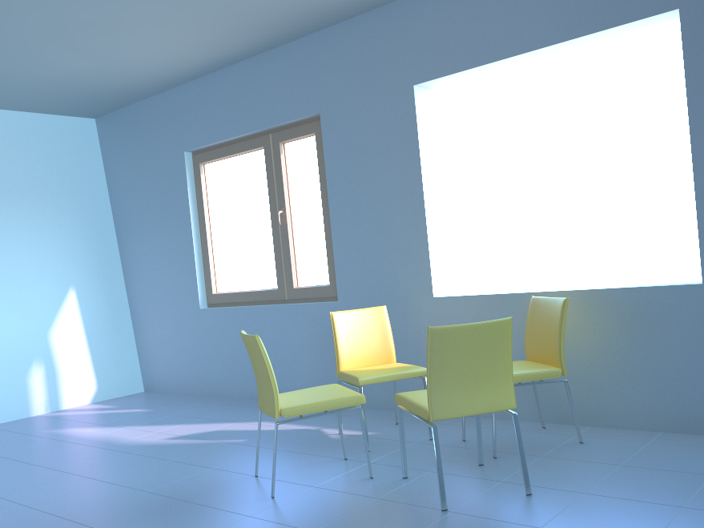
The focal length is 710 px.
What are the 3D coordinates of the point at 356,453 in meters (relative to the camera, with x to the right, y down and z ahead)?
(0.02, 0.96, 3.59)

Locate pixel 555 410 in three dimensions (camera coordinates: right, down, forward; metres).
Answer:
(1.09, 0.78, 3.81)

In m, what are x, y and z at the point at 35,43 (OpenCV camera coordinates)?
(-1.95, -1.36, 4.38)

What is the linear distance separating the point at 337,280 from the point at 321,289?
0.22 metres

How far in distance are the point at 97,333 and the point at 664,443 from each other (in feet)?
15.0

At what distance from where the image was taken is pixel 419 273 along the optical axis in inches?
170

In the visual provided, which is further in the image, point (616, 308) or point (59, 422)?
point (59, 422)

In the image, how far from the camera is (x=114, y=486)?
133 inches

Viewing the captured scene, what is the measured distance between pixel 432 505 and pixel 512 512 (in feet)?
1.04

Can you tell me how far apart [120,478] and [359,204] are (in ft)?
7.11

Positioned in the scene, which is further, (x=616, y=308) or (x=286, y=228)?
(x=286, y=228)

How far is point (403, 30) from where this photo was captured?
4276 mm

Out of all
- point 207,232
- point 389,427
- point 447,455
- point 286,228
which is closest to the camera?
point 447,455

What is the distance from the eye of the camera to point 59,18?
4.01m

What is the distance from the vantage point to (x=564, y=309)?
11.2 ft

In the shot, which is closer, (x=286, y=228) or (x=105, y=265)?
(x=286, y=228)

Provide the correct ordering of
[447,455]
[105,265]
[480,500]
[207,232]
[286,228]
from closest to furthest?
[480,500] < [447,455] < [286,228] < [207,232] < [105,265]

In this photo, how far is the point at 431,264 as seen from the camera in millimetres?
4263

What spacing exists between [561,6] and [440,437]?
230 cm

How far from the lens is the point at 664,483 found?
9.03 ft

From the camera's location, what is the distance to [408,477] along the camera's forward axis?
312cm

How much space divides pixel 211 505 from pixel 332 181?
238 cm

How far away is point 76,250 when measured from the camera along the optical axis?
606cm
